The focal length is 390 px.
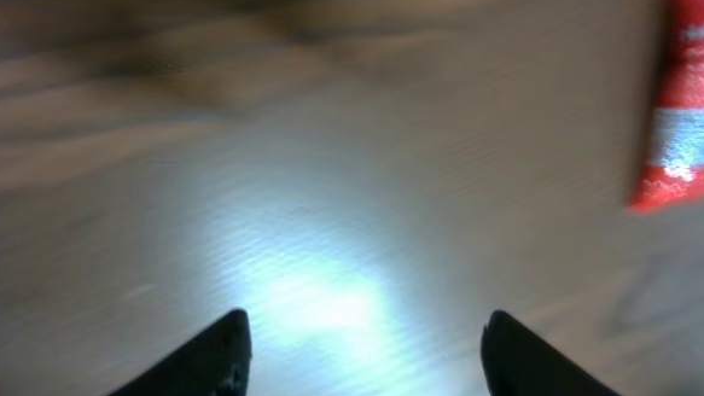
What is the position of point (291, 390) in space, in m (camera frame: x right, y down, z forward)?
(-0.031, 0.098, 0.201)

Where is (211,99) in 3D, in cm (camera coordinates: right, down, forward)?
(-5.3, -3.8, 15.1)

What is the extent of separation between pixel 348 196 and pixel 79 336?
0.414 feet

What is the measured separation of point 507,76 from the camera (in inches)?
7.01

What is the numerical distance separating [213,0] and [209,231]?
89 mm

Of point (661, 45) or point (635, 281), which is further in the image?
point (635, 281)

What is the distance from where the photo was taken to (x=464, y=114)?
0.178 m

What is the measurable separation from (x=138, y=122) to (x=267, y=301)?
0.093 m

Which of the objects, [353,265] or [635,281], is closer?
[353,265]

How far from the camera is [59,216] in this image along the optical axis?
15.0 cm

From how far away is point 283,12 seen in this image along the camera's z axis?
0.147 meters

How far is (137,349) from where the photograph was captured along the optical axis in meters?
0.173

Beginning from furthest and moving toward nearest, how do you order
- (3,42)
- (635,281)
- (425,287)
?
(635,281), (425,287), (3,42)

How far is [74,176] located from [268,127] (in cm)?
7.3

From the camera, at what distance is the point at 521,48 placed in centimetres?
17.6

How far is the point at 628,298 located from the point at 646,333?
0.041 m

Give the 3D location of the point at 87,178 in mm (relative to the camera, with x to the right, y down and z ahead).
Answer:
(-99, -7, 148)

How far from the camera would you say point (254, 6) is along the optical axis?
145 millimetres

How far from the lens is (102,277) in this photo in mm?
160

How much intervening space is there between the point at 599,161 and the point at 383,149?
0.124 metres

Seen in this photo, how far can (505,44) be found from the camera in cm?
17.3

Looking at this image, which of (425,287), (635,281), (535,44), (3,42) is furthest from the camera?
(635,281)

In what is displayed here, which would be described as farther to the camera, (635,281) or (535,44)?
(635,281)
